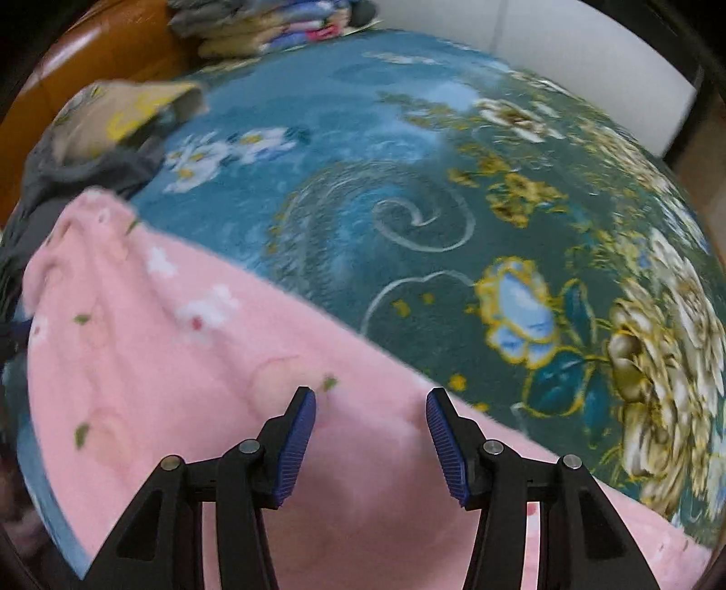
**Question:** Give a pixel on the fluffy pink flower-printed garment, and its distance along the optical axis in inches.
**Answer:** (x=190, y=386), 5 in

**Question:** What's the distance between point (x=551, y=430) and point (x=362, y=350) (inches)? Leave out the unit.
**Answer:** 5

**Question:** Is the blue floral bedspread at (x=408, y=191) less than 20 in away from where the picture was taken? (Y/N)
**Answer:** Y.

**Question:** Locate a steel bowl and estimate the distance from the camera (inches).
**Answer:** Not in the image.

